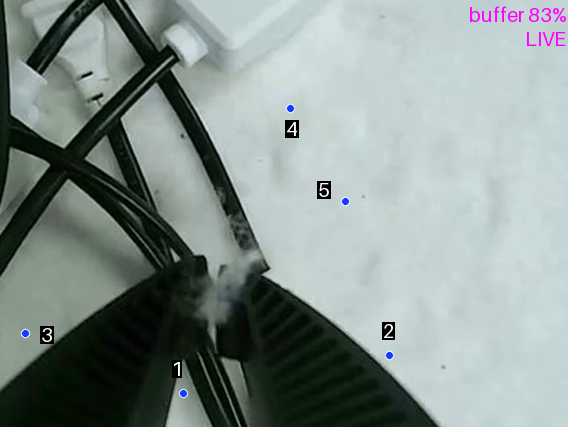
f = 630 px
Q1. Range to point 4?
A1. 18.3cm

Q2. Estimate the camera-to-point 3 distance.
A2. 17.3cm

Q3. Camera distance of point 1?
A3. 17.2cm

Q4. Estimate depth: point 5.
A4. 17.9cm

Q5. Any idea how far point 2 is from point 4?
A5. 7.4cm

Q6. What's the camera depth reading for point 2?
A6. 17.4cm

